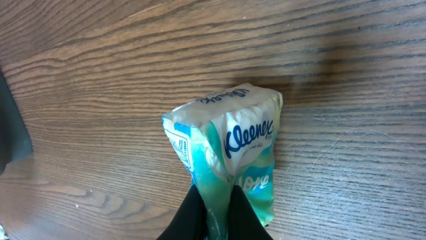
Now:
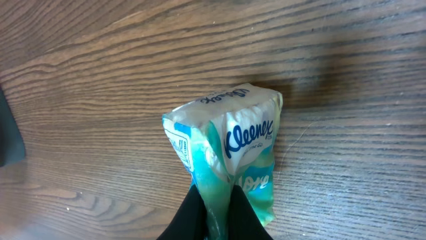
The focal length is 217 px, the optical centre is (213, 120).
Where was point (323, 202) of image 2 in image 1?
[355, 210]
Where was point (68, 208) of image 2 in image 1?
[78, 205]
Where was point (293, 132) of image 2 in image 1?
[328, 137]
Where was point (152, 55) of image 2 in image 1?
[171, 51]
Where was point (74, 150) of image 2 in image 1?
[84, 148]
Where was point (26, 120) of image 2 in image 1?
[33, 116]
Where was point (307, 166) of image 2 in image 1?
[341, 173]
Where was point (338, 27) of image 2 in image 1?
[390, 26]
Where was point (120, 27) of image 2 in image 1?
[136, 21]
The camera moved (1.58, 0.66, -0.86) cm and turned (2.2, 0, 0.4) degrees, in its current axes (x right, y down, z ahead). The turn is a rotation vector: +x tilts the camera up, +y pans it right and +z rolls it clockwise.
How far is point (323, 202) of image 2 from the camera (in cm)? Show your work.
Same point in image 1: (355, 210)
Lens distortion: small
With the camera's turn undone = (355, 210) rotated by (-2.2, 0, -0.4) degrees = (358, 219)
Disparity in x = 358 - 323 = 35 px
Pixels from centre = 358 - 213 = 145 px
Depth = (focal length * move right - pixels from centre * move ahead) / disparity = (217 * 1.58 - 145 * (-0.86)) / 35 = (342.86 - (-124.7)) / 35 = 467.56 / 35 = 13.4 cm
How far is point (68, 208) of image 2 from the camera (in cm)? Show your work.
Same point in image 1: (78, 205)
Lens distortion: small
With the camera's turn undone = (78, 205) rotated by (-2.2, 0, -0.4) degrees = (76, 216)
Disparity in x = 76 - 68 = 8 px, too small to triangulate
Depth by eye ~ 29.7 cm
